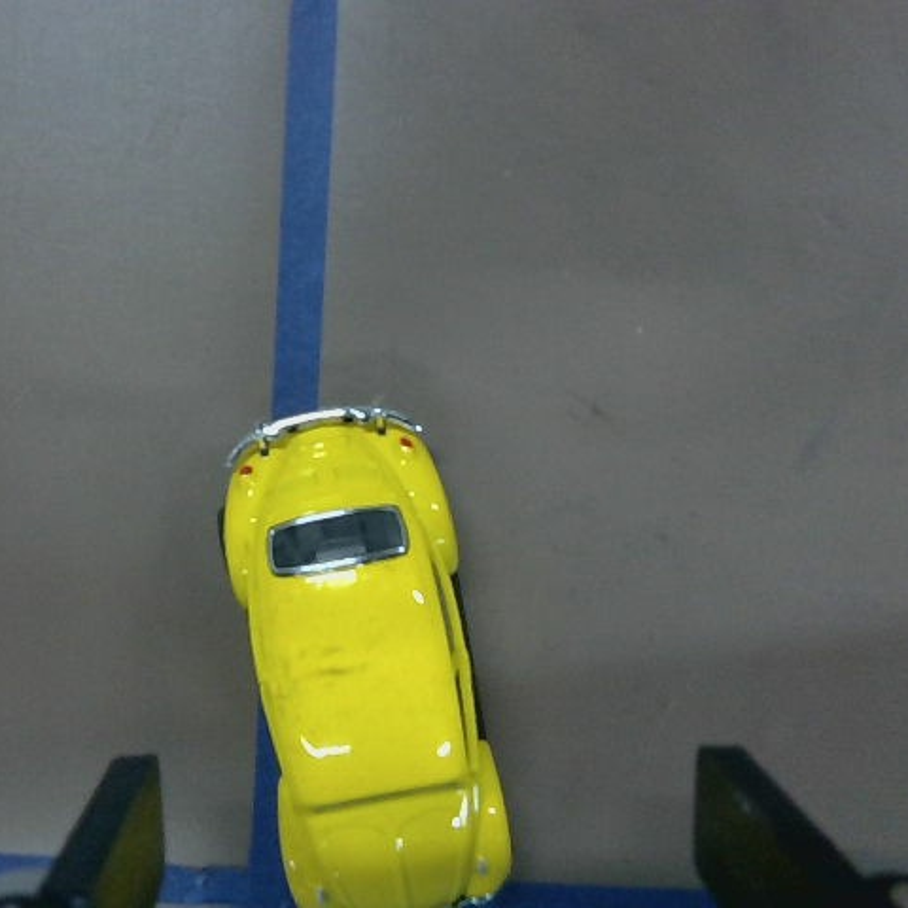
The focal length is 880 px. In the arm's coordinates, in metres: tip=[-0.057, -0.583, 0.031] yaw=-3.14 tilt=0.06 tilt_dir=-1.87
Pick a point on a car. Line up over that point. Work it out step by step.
Car: pixel (339, 540)
Where the gripper would land: (420, 762)
Gap right in the image ≈ -0.014 m
Gap up in the image ≈ 0.041 m
Image right, in the arm's axes = (cos(yaw), sin(yaw)) = (cos(-3.14), sin(-3.14)) = (-1.000, -0.002)
Image up, in the arm's axes = (-sin(yaw), cos(yaw)) = (0.002, -1.000)
Move = gap right · image right + gap up · image up = -0.014 · (-1.000, -0.002) + 0.041 · (0.002, -1.000) = (0.014, -0.041) m
New position = tip + move = (-0.057, -0.583) + (0.014, -0.041) = (-0.043, -0.624) m
Distance to move = √(0.014² + (-0.041)²) = 0.043 m
Lined up before the move (within 0.02 m)? 0.043 ≥ 0.02, so no
